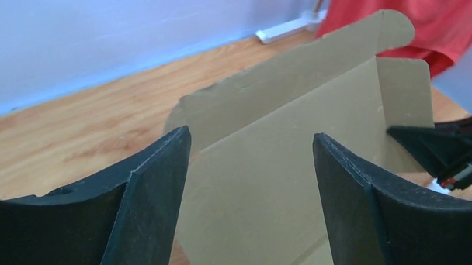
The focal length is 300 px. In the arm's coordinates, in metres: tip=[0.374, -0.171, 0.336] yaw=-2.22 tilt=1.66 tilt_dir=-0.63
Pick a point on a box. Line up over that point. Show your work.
Box: pixel (251, 221)
Where the gripper would land: (219, 256)
Offset right in the image ≈ 0.027 m
Offset up in the image ≈ 0.033 m
Image right, in the arm's axes = (cos(yaw), sin(yaw)) = (cos(-2.22), sin(-2.22)) = (-0.605, -0.797)
Image up, in the arm's axes = (-sin(yaw), cos(yaw)) = (0.797, -0.605)
Move = offset right × image right + offset up × image up = 0.027 × (-0.605, -0.797) + 0.033 × (0.797, -0.605) = (0.010, -0.041) m
New position = tip + move = (0.374, -0.171) + (0.010, -0.041) = (0.384, -0.212) m
Distance to move = √(0.010² + (-0.041)²) = 0.042 m
Already lined up (within 0.02 m)? 0.042 ≥ 0.02, so no
